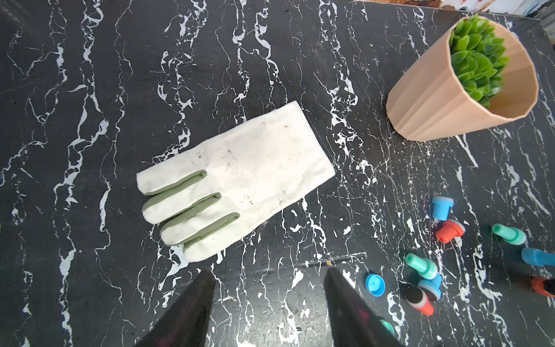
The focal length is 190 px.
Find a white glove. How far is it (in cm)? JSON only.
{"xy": [253, 169], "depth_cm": 27.8}
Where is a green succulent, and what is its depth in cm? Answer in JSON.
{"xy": [478, 63], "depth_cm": 23.3}
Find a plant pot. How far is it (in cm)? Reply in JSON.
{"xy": [432, 110], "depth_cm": 26.3}
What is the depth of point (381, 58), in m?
0.373
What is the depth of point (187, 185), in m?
0.257
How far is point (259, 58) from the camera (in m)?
0.326
